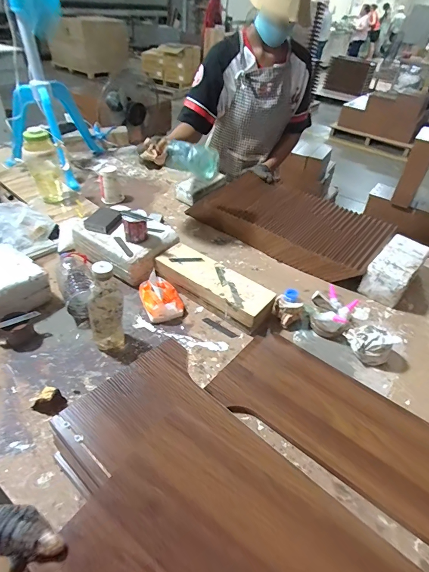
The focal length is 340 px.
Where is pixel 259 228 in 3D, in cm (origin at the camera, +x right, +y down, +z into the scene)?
(14.8, -18.9, 111.6)

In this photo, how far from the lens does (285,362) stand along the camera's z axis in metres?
0.78

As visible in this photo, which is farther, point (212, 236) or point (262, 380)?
point (212, 236)

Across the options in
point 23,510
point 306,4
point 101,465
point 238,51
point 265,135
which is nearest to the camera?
point 23,510

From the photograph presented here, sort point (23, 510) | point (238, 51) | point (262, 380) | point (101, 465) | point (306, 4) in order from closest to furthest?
point (23, 510) < point (101, 465) < point (262, 380) < point (306, 4) < point (238, 51)

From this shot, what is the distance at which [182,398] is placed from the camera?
1.896 ft

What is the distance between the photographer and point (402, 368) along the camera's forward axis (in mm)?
815

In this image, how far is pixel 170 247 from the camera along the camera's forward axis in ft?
3.27

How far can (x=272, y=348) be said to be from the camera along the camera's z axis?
0.82 meters

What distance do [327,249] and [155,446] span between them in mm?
756

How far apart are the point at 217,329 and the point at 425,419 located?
498mm

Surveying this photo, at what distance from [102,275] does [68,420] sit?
0.28 m

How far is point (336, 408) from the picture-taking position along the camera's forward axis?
0.71 metres

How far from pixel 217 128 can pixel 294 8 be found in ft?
1.53

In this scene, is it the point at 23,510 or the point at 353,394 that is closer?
the point at 23,510

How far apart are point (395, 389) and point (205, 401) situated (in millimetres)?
463

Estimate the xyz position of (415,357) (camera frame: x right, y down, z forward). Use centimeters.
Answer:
(49.3, 17.5, 83.9)

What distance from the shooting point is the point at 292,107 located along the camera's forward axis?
52.85 inches

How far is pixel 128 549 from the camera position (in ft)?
1.32

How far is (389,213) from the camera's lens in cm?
232.9

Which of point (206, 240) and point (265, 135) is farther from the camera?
point (265, 135)

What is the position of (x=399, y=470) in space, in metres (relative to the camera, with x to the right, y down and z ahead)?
(0.339, 0.337, 0.625)

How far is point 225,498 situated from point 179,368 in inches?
9.23
